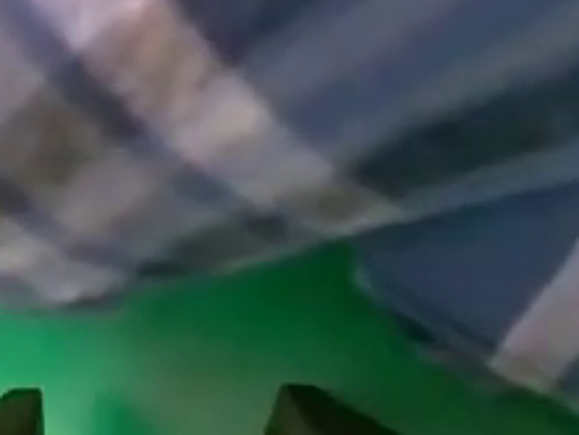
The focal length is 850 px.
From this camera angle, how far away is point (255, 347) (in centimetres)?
11.3

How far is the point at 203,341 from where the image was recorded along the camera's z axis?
0.373ft

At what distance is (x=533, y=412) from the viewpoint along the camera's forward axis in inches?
4.61

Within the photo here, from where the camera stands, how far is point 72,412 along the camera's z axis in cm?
11.3

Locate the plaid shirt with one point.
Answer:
(299, 53)

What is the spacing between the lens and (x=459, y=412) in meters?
0.11

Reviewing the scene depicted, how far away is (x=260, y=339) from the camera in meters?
0.11

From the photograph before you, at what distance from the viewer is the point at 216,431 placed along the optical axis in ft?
0.37

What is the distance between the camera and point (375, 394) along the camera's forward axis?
0.11m

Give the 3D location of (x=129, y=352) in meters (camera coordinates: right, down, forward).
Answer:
(-0.022, 0.018, 0.114)

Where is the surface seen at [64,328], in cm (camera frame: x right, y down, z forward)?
(-3.1, 1.5, 11.5)
